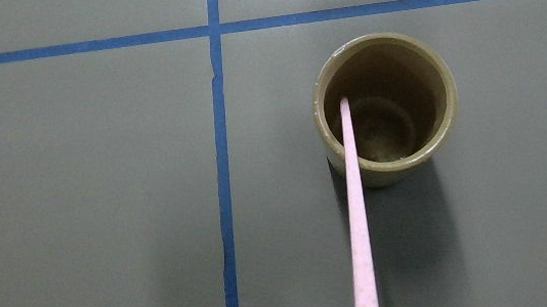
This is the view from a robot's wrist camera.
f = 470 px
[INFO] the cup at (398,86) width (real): 8.7cm
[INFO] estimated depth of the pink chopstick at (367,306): 13.3cm
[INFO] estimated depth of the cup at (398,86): 34.7cm
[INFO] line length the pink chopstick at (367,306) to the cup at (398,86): 22.9cm
